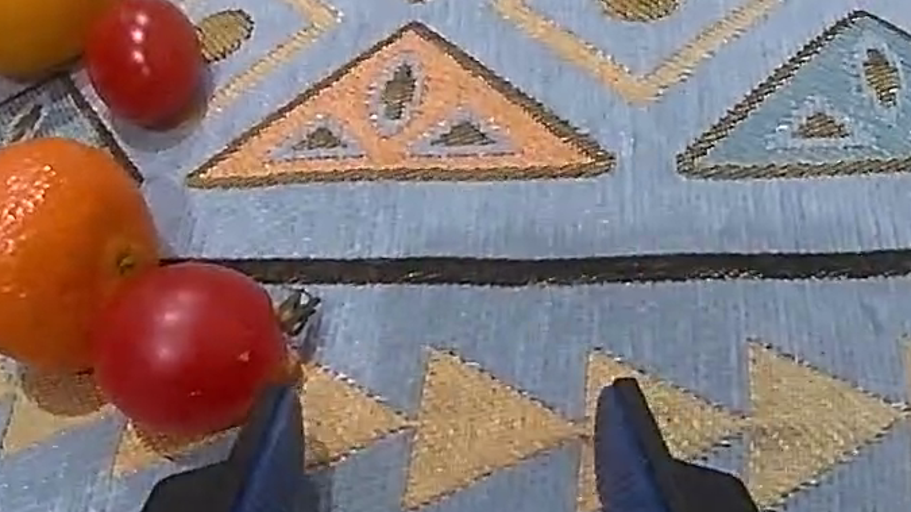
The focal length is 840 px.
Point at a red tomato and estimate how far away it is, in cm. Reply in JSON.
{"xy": [189, 339], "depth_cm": 12.3}
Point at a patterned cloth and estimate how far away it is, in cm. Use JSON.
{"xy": [670, 39], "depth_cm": 16.7}
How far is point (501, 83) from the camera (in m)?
0.17
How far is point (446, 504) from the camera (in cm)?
12.2
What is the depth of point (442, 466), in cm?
12.6
